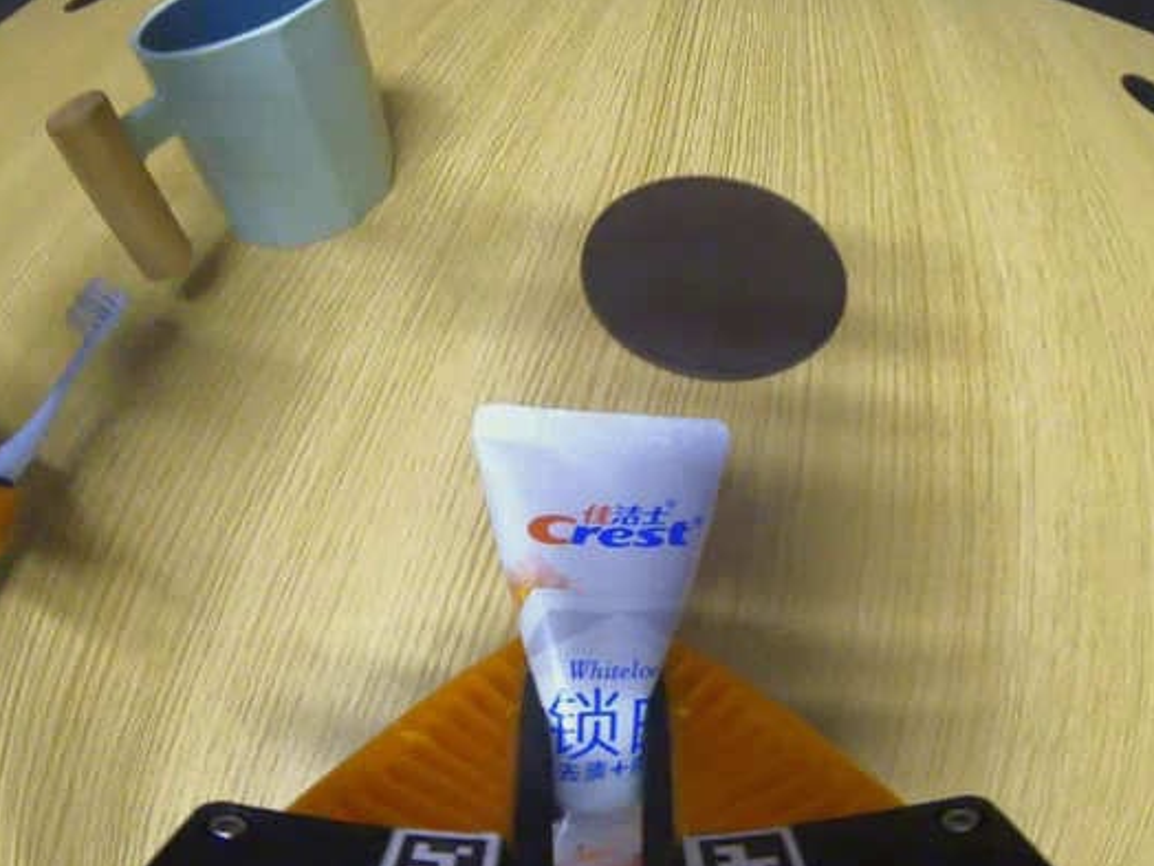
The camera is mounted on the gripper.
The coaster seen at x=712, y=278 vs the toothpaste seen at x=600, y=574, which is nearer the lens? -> The toothpaste.
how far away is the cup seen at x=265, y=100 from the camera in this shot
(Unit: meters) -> ~0.180 meters.
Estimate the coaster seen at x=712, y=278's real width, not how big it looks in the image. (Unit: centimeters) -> ~8.5 centimeters.
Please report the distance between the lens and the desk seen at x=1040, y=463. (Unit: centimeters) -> ~17.8 centimeters.
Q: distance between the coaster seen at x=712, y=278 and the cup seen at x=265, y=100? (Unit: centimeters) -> ~15.0 centimeters.
